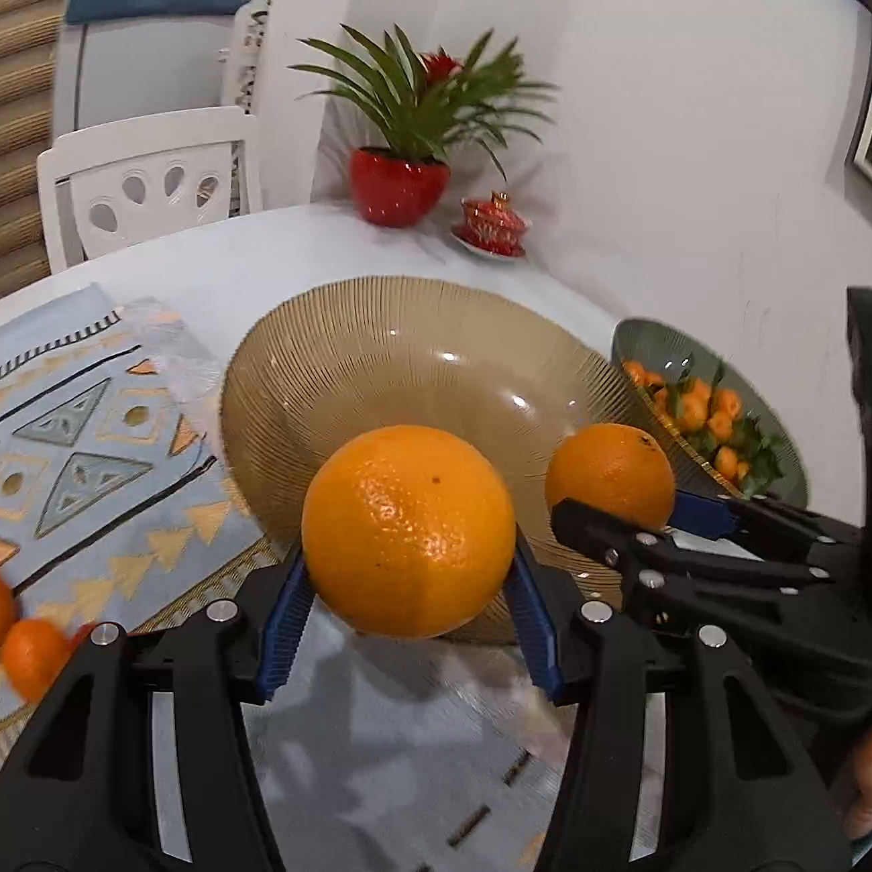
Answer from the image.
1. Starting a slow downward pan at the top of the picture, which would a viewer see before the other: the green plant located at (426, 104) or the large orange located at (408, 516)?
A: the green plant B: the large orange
A
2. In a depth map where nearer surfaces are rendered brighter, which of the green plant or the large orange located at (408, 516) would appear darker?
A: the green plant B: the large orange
A
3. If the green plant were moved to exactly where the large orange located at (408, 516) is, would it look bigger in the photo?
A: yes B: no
A
